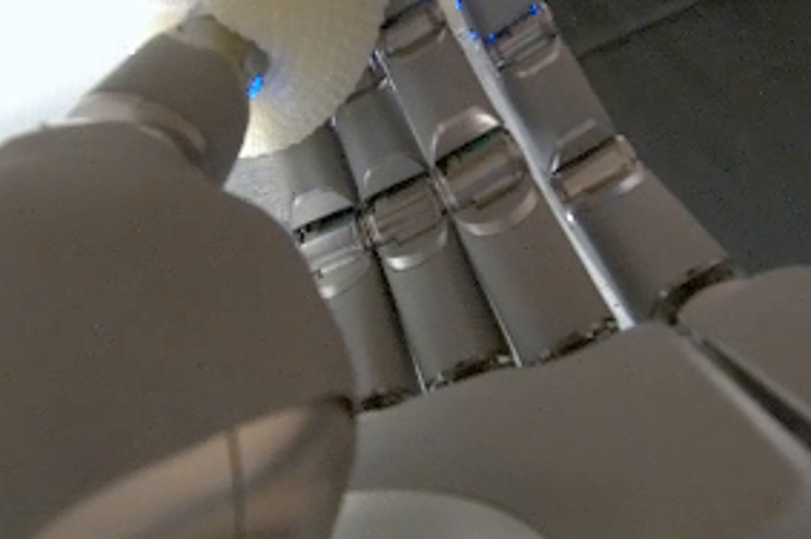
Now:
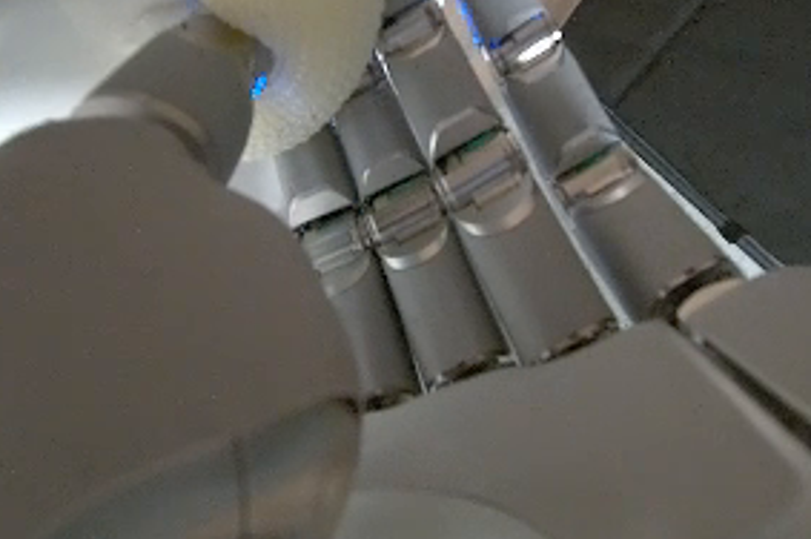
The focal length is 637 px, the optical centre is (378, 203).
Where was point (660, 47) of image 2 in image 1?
[634, 30]
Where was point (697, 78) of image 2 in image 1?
[653, 73]
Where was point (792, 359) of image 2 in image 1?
on the gripper
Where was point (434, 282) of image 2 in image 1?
moved
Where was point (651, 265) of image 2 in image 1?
on the gripper
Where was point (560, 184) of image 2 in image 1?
on the gripper
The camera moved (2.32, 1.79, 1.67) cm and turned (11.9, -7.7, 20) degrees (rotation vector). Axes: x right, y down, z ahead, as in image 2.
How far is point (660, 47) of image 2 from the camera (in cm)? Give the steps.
Match in image 1: (634, 30)
Lens distortion: small, but non-square pixels can throw off triangulation
Estimated depth ~ 70.7 cm
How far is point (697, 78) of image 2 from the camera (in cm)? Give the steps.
Match in image 1: (653, 73)
Lens distortion: small, but non-square pixels can throw off triangulation
Estimated depth ~ 69.1 cm
